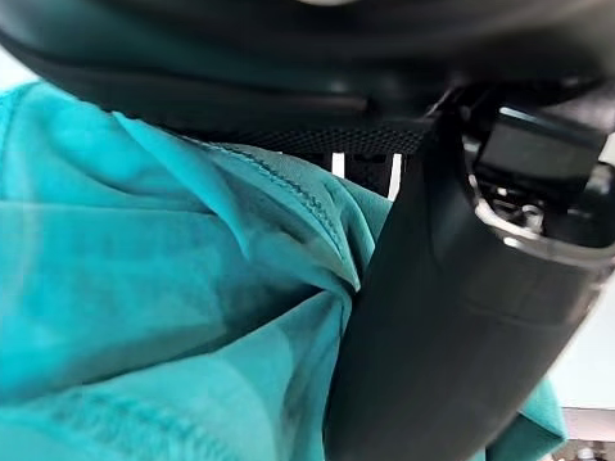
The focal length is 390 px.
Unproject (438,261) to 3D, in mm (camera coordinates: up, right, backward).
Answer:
(-6, 25, -73)

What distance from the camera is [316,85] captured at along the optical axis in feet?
0.21

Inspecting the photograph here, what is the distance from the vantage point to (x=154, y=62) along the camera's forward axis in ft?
0.22

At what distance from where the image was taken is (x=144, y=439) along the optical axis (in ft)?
0.23

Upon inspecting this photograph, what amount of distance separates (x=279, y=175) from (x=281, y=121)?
0.063 feet

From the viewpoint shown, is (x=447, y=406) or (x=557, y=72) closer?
(x=557, y=72)

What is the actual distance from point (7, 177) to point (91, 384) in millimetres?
53

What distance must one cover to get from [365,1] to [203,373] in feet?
0.24

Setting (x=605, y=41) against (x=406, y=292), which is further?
(x=406, y=292)

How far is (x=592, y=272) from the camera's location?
6.4 centimetres

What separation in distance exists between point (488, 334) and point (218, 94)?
6.8cm

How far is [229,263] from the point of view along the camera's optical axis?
0.09 meters

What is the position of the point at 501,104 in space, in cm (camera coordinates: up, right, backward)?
(2.2, 3.3, -6.3)

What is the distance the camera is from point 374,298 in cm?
8.9

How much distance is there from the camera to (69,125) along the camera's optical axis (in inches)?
3.83

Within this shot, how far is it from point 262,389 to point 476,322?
0.05m

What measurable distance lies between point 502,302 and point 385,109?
4.1 cm

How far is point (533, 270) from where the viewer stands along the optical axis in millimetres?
64

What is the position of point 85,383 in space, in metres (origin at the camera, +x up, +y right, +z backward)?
(-0.029, -0.042, -0.080)

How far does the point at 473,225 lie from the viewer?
6.6 centimetres

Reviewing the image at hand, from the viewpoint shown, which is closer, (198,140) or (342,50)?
(342,50)
